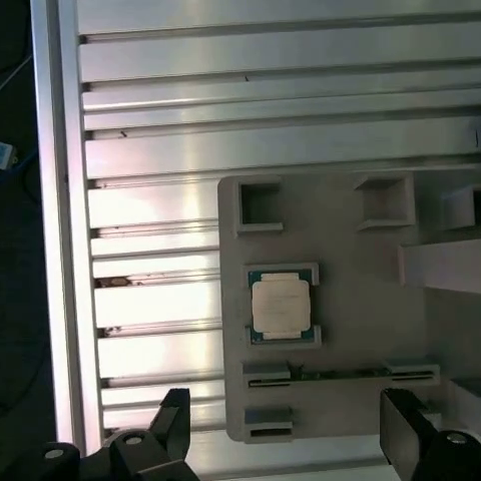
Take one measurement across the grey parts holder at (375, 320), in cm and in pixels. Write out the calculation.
True size ≈ 20.5 cm
Edge pixels: (358, 172), (367, 433)
Size in the image = sqrt((367 - 358)^2 + (433 - 172)^2) = 261 px
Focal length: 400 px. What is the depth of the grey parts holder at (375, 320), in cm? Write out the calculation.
Depth = focal length * true size / size in the image = 400 * 20.5 / 261 = 31.4 cm
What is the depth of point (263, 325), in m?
0.295
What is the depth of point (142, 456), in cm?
9.5
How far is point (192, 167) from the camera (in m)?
0.320
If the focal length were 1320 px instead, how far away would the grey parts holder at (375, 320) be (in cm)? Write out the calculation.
Depth = focal length * true size / size in the image = 1320 * 20.5 / 261 = 103.7 cm
